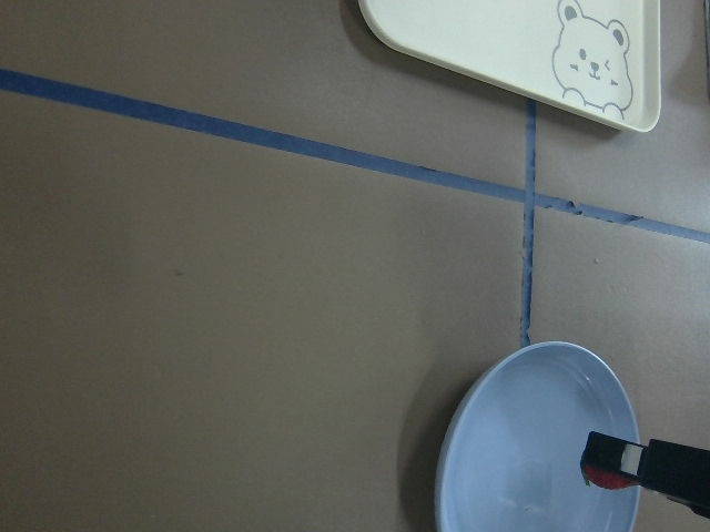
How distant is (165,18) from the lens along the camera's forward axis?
273 mm

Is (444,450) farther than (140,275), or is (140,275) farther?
(444,450)

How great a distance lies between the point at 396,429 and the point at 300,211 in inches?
5.98

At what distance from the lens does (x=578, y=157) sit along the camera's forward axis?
0.43 m

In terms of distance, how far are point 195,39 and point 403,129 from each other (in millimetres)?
138

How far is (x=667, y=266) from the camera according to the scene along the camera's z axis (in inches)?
18.84

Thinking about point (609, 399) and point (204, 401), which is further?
point (609, 399)

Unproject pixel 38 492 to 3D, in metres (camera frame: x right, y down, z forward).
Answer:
(-0.147, 0.104, 0.237)

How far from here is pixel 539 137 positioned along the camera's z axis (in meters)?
0.41

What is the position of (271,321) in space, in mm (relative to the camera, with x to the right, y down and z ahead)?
(-48, 30, 294)

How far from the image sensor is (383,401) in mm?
328

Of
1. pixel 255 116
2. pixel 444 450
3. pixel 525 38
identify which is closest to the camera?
pixel 255 116

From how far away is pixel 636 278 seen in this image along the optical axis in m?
0.46

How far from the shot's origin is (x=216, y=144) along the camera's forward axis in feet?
0.93

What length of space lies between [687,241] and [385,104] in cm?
34.9

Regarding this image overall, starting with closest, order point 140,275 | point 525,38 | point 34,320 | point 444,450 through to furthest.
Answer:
point 34,320, point 140,275, point 444,450, point 525,38

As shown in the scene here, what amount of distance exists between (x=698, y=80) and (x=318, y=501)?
0.54 m

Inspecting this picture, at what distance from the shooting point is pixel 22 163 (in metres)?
0.24

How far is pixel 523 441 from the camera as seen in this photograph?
0.38 meters

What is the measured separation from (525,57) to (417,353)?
0.802 ft

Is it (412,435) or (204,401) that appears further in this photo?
(412,435)

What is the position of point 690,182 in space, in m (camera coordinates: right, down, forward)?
(0.328, -0.085, 0.503)

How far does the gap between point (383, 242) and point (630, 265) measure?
0.26 m
